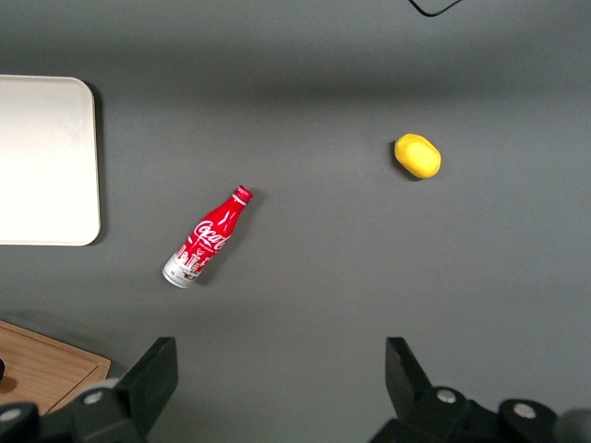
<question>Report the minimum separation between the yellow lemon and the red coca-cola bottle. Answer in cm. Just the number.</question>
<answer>23</answer>
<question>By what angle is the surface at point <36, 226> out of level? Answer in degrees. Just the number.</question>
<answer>0</answer>
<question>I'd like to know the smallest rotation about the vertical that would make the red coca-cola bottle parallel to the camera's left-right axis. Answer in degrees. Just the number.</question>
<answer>49</answer>
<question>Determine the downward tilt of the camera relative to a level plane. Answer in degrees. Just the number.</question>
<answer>83</answer>
